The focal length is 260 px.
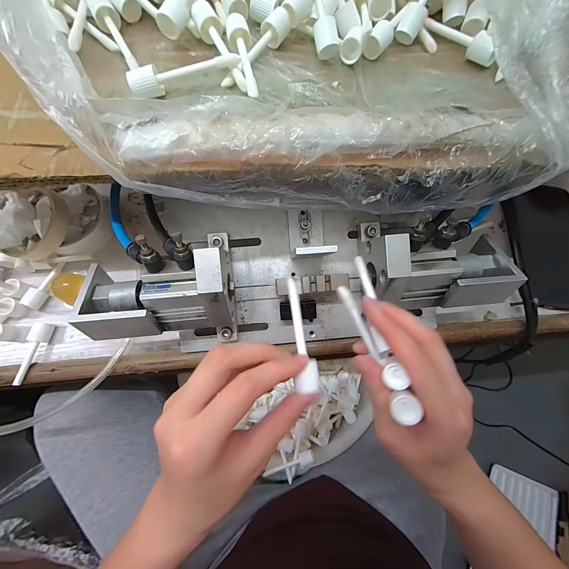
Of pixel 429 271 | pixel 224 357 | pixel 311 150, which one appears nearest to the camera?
pixel 224 357

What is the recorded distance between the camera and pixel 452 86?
221 millimetres

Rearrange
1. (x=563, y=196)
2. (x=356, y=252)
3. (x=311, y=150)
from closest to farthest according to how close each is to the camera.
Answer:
(x=311, y=150)
(x=356, y=252)
(x=563, y=196)

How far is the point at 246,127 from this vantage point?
6.63 inches

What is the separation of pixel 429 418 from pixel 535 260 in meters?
0.32

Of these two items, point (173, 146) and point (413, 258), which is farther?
point (413, 258)

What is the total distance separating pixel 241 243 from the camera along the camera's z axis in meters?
0.28

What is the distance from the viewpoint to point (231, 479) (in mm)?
148

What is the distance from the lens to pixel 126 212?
0.34m

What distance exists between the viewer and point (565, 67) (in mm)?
171

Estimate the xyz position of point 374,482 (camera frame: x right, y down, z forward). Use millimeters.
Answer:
(123, 272, 362)

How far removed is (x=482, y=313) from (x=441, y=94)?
0.790ft

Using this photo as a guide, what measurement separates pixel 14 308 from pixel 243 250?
0.26m

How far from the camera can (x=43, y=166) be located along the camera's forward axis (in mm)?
188

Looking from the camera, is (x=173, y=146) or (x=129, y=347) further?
(x=129, y=347)

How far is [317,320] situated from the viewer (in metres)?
0.29

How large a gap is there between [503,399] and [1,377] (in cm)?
142.0

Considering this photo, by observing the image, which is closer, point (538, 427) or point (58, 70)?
point (58, 70)

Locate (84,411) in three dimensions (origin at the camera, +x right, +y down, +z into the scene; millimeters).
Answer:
(-248, 157, 327)

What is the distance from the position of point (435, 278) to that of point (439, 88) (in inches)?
6.29

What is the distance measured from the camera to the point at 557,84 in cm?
17.3

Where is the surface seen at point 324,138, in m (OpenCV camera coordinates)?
(0.027, -0.097, 0.176)

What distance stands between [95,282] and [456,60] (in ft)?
1.23
